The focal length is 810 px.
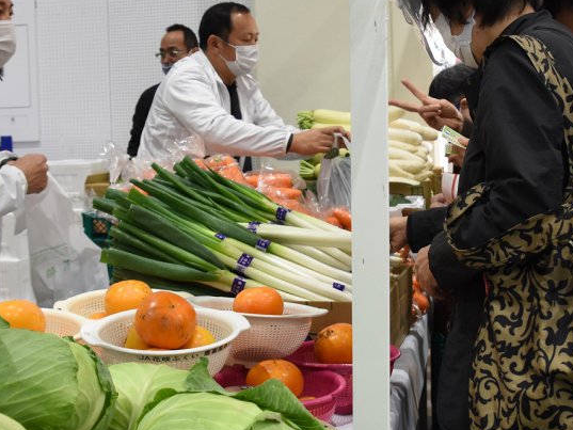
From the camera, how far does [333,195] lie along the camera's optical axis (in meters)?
3.46

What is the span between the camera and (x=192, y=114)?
13.3 feet

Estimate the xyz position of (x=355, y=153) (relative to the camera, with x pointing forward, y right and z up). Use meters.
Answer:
(1.08, 0.09, 0.08)

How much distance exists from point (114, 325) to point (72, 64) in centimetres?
558

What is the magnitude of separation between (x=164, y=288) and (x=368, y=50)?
1.25 meters

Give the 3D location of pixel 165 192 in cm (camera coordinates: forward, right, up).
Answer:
(232, -35, 6)

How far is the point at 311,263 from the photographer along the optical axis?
2.28 m

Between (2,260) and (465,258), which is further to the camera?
(2,260)

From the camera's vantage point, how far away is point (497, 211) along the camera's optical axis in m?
1.76

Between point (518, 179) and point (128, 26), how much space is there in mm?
5456

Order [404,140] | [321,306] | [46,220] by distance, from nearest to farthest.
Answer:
[321,306], [46,220], [404,140]

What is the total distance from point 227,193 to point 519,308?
3.27 ft

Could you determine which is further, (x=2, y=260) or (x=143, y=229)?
(x=2, y=260)

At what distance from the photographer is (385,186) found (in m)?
1.08

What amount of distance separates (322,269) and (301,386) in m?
0.63

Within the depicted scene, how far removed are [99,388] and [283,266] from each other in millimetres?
1386

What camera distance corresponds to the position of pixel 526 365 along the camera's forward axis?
1.76 m

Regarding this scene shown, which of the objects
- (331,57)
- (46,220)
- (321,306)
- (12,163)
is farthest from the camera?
(331,57)

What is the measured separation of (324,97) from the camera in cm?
594

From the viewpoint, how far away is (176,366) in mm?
1437

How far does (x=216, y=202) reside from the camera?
244 cm

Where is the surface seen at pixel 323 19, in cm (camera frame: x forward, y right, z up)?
(586, 27, 141)
